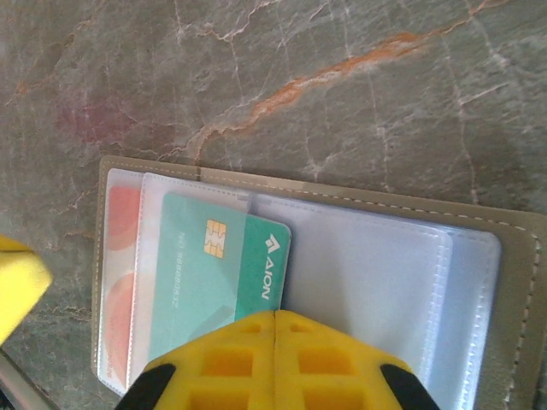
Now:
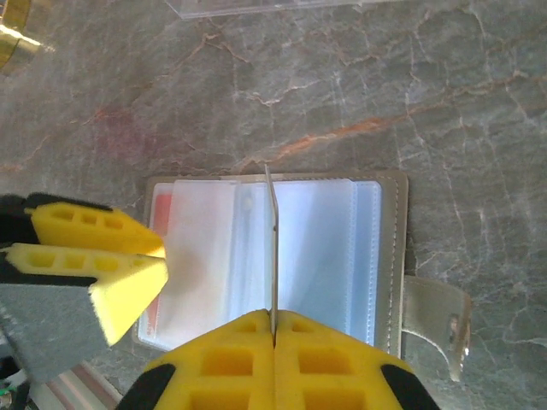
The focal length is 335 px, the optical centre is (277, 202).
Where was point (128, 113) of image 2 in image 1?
[52, 82]
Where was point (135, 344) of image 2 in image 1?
[100, 385]
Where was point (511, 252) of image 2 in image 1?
out of view
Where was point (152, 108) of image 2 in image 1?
[78, 70]
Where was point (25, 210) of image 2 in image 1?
out of view
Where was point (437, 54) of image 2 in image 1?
out of view
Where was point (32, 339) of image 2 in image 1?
out of view
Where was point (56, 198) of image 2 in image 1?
moved
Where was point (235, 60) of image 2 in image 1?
out of view
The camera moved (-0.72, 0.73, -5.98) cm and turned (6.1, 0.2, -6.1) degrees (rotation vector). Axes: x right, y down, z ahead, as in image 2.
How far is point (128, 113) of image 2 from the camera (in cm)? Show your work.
Same point in image 1: (52, 82)
Lens distortion: small
Corrected for the turn = (52, 82) rotated by (-6.1, -0.2, 6.1) degrees = (70, 98)
Disparity in x = 70 - 128 = -58 px
Pixels from centre = 70 - 277 = -207 px
Depth = (focal length * move right - pixels from centre * move ahead) / disparity = (335 * (-0.72) - (-207) * (-5.98)) / (-58) = (-241.2 - 1237.86) / (-58) = -1479.06 / (-58) = 25.5 cm
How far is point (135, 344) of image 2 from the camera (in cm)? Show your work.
Same point in image 1: (100, 385)
Lens distortion: small
Corrected for the turn = (100, 385) rotated by (-6.1, -0.2, 6.1) degrees = (65, 413)
Disparity in x = 65 - 135 = -70 px
Pixels from centre = 65 - 277 = -212 px
Depth = (focal length * move right - pixels from centre * move ahead) / disparity = (335 * (-0.72) - (-212) * (-5.98)) / (-70) = (-241.2 - 1267.76) / (-70) = -1508.96 / (-70) = 21.6 cm
